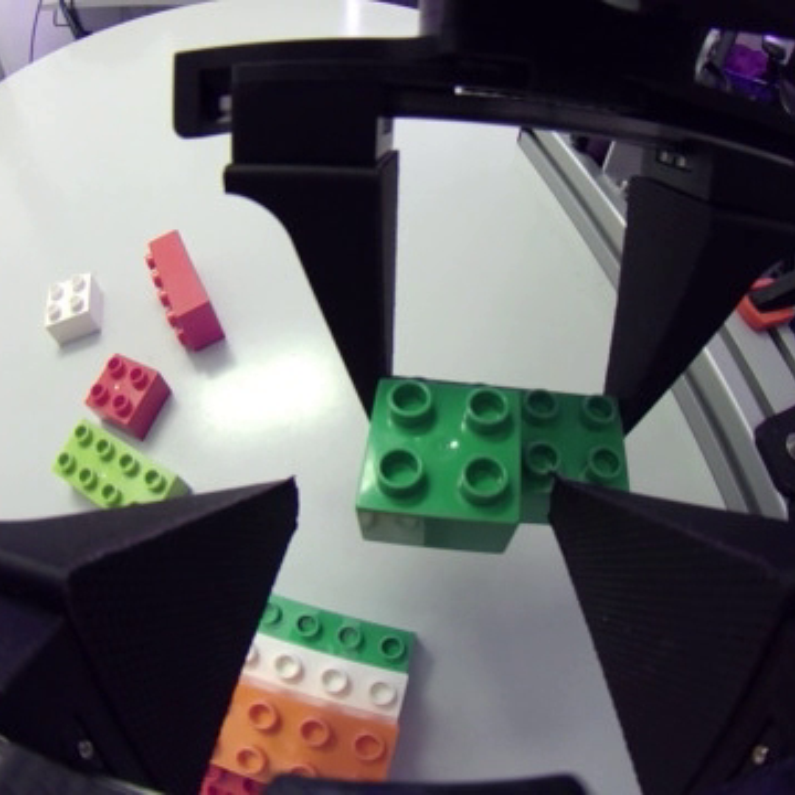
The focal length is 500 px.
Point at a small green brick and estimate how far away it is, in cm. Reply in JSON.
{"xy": [102, 467], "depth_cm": 18.8}
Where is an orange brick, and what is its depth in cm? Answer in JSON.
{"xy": [283, 736], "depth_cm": 11.1}
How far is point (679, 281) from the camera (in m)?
0.100
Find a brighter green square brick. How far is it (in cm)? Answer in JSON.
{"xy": [440, 471], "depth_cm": 9.5}
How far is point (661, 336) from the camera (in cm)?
10.8
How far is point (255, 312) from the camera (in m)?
0.261
